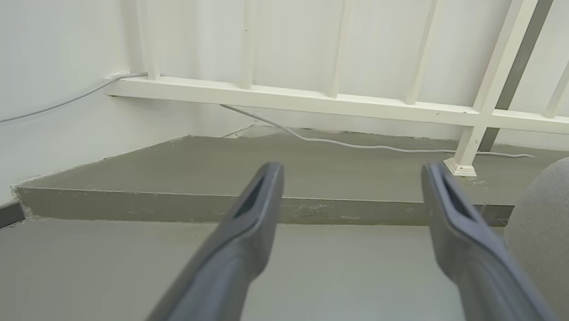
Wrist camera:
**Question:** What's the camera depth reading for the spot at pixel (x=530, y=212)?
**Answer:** 21.9in.

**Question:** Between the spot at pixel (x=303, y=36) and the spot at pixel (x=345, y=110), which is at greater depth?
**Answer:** Farther: the spot at pixel (x=303, y=36)

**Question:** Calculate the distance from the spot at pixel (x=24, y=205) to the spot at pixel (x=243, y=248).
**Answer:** Approximately 32.4in.

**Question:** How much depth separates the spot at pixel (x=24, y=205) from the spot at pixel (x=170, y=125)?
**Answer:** Around 6.2in, I think.

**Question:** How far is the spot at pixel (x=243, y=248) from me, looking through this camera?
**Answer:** It's roughly 3.2in from the lens.

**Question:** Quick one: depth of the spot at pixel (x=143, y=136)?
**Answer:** Roughly 33.8in from the viewpoint.

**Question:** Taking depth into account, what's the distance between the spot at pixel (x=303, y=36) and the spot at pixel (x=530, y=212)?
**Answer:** About 27.2in apart.

